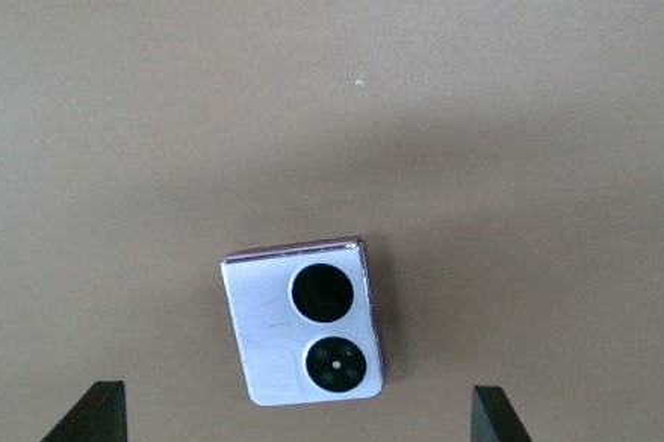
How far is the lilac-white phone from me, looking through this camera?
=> approximately 30 cm
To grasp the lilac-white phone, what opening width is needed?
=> approximately 7 cm
